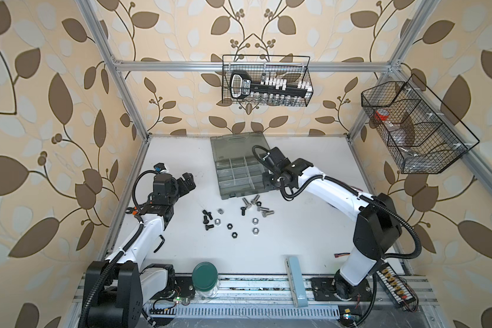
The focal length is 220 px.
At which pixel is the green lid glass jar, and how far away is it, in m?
(205, 276), 0.686 m
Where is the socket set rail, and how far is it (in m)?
(266, 91), 0.858 m
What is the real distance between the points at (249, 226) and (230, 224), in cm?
8.0
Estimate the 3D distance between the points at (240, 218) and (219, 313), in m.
0.34
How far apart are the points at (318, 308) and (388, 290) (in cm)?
25.2
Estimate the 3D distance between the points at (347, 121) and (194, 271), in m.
1.05
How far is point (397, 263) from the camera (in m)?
0.81
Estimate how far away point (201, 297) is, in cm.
73.6
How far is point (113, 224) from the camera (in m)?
0.96
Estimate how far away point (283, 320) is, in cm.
70.2
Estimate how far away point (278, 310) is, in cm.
71.9
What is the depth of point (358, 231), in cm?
48.1
